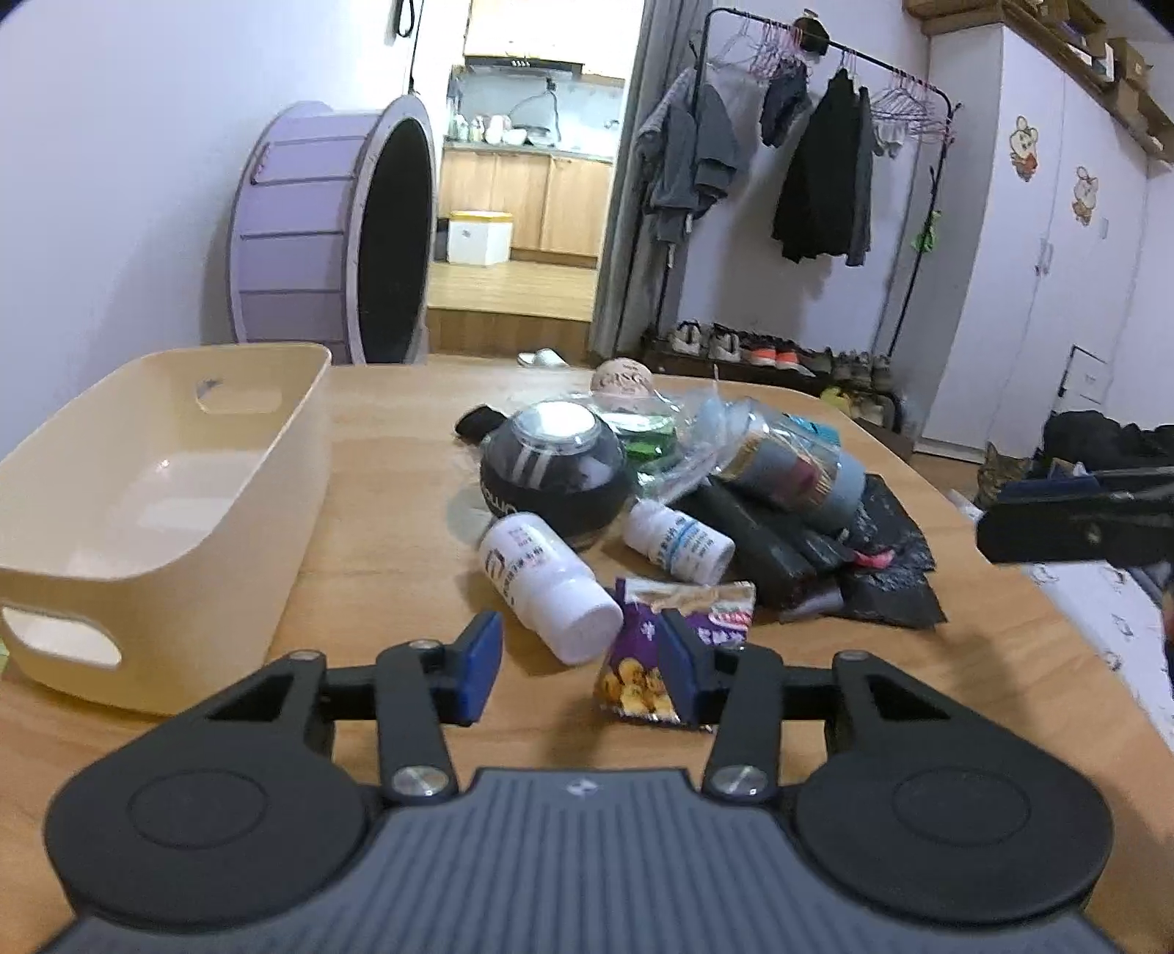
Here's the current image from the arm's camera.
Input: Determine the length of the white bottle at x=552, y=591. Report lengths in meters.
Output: 0.064
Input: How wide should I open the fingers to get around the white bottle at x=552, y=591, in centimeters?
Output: 3.1
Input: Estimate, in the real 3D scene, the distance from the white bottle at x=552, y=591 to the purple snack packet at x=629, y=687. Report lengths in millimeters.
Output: 44
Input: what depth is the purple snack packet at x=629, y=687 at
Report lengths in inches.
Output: 7.2
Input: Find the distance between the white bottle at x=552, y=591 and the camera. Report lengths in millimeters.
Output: 185
